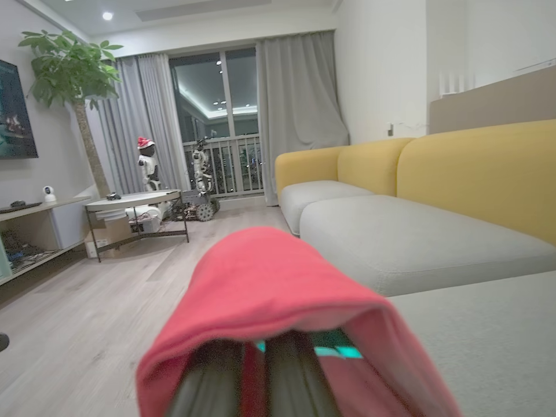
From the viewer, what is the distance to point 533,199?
93.1cm

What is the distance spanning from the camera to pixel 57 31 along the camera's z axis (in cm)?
266.7

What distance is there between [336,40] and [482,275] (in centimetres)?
354.5

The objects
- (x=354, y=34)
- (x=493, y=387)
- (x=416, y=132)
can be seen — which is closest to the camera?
(x=493, y=387)

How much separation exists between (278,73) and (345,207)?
266.8 centimetres

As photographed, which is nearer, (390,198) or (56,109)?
(390,198)

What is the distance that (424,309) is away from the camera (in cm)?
53.3

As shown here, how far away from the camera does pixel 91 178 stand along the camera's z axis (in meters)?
2.836

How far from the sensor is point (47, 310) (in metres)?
1.437

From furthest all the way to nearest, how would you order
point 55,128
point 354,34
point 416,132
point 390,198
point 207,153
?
point 207,153
point 354,34
point 55,128
point 416,132
point 390,198

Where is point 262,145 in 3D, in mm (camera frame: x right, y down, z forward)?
(-198, -801, 3685)

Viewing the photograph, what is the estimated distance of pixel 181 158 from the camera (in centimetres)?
361.5

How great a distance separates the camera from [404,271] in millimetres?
755

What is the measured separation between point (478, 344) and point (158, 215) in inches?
125.62

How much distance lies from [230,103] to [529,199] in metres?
3.535

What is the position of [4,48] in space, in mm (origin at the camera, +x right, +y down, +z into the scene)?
(-2098, -1241, 1991)

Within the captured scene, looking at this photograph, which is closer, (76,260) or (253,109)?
(76,260)

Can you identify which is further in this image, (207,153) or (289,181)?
(207,153)

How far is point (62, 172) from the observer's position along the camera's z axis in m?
2.447

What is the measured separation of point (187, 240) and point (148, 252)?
1.109 feet

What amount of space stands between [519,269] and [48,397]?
141.7 centimetres

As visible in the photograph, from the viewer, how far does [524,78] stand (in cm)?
122.7

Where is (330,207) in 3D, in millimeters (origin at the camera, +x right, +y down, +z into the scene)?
(270, -2, 1520)
